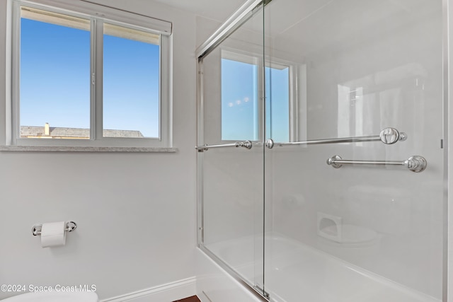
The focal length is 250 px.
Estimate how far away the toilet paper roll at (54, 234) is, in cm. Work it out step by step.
Opposite edges: (53, 222), (53, 246)
True size ~ 14.2 cm
Apparent size = 246 - 222 = 24 px
Depth = focal length * true size / apparent size = 250 * 14.2 / 24 = 147.9 cm
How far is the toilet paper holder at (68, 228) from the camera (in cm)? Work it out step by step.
Opposite edges: (31, 230), (77, 225)
True size ~ 27.4 cm
Apparent size = sqrt((77 - 31)**2 + (230 - 225)**2) = 46 px
Depth = focal length * true size / apparent size = 250 * 27.4 / 46 = 148.9 cm
